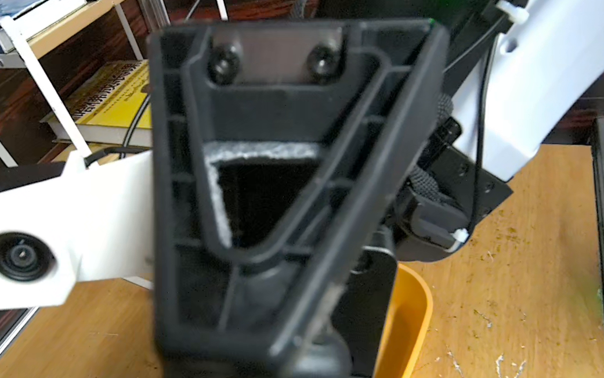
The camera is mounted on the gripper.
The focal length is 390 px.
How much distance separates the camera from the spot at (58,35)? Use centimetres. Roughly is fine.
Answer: 34 cm
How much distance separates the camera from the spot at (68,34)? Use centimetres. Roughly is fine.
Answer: 35 cm
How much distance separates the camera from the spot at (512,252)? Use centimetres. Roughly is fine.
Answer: 52 cm
